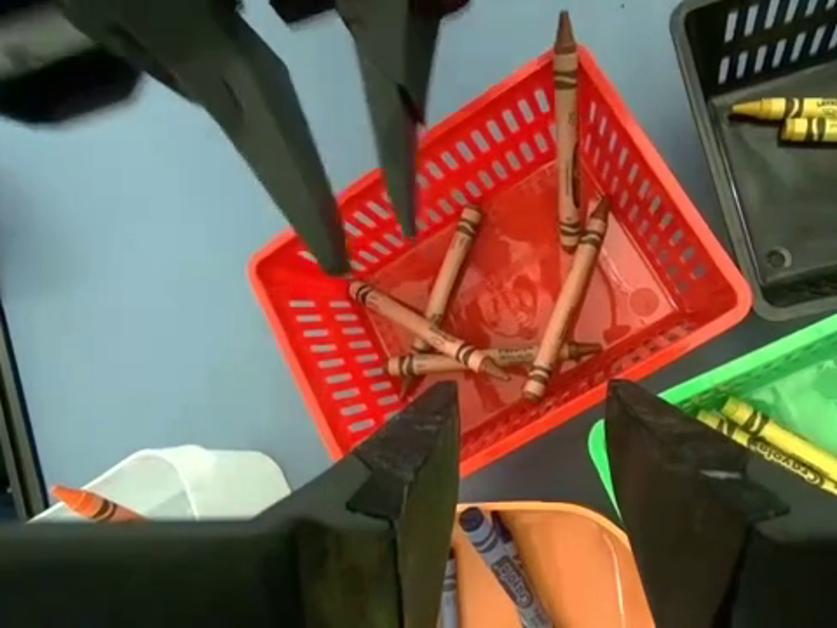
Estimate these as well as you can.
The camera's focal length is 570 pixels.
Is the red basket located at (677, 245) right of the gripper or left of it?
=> Right.
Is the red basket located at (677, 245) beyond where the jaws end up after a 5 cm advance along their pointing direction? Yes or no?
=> Yes.
